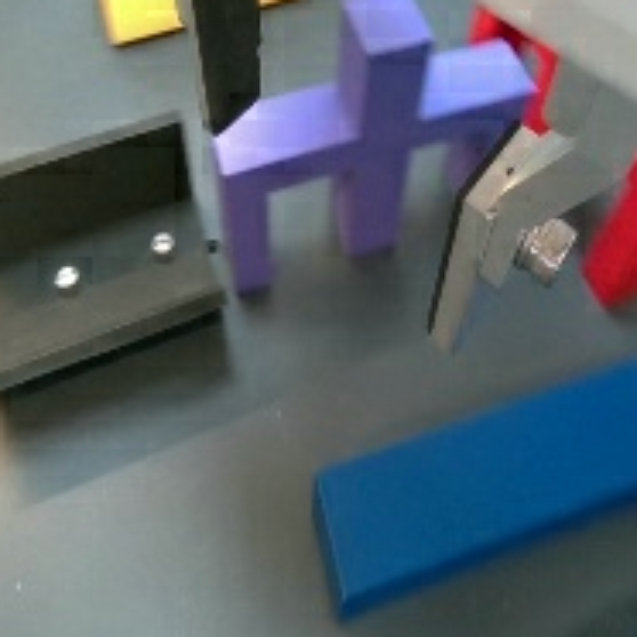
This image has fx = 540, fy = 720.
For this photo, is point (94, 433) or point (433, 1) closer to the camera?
Point (94, 433).
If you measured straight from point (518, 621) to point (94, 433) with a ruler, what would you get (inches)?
7.8 in.
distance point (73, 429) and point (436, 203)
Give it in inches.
8.6 in.
